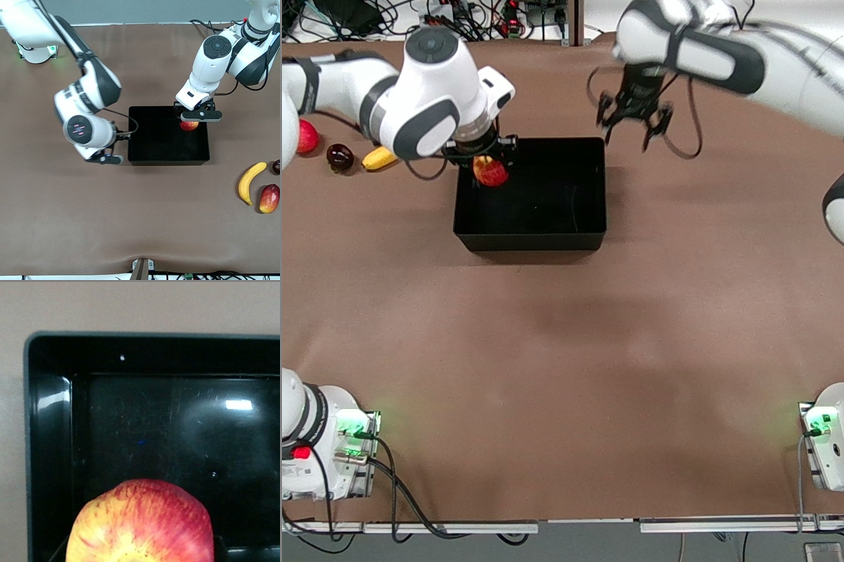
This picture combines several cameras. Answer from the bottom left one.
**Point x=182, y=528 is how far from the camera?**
11.9 centimetres.

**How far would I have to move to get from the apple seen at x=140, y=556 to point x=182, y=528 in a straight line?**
2.0 centimetres.

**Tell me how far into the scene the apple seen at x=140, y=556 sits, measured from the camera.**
11.7 centimetres.

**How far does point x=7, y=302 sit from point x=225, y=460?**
28.4 centimetres.

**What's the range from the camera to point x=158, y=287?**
33.7 centimetres.

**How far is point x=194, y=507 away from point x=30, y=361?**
15.8 centimetres.

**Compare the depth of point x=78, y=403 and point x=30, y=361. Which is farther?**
Point x=78, y=403.

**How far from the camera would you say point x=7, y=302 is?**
34.0 centimetres.

